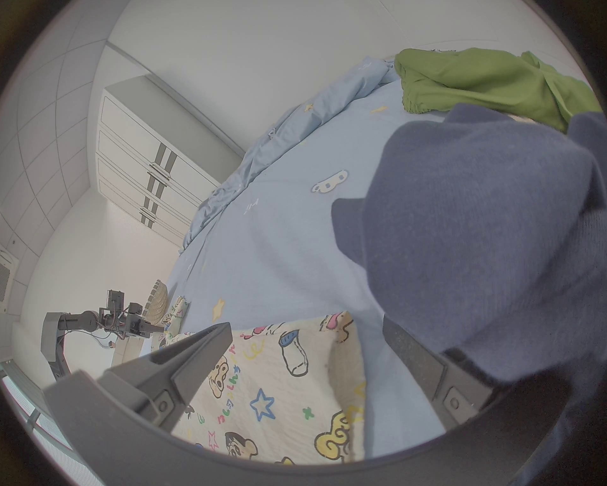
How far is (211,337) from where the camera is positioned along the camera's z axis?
0.07 meters

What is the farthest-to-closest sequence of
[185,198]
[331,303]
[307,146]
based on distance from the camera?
[185,198] > [307,146] > [331,303]

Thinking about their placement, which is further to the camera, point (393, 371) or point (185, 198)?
point (185, 198)

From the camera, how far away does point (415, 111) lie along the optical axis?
0.15m

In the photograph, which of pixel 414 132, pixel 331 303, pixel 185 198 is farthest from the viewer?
pixel 185 198

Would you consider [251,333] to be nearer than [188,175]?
Yes

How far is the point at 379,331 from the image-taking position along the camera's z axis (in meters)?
0.08

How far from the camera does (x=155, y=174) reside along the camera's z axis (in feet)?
3.69

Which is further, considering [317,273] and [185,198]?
[185,198]

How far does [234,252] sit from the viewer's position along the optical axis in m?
0.28

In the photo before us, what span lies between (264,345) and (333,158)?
25.0 cm

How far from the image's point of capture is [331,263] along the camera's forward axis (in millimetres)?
129

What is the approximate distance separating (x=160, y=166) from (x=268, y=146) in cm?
130.0

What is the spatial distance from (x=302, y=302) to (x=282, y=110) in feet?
5.24

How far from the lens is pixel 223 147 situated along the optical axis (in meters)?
1.38

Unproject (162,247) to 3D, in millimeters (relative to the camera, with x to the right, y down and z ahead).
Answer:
(-2033, 61, 1922)

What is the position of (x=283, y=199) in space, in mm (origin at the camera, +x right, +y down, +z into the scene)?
(-32, -71, 265)

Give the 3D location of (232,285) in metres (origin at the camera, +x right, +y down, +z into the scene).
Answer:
(-0.103, 0.061, 0.223)

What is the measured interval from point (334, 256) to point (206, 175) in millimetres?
1449

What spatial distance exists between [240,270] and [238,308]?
0.06 m

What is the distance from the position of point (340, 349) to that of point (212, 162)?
5.257 ft

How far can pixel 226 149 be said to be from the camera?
1414mm

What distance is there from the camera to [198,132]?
1.17 m
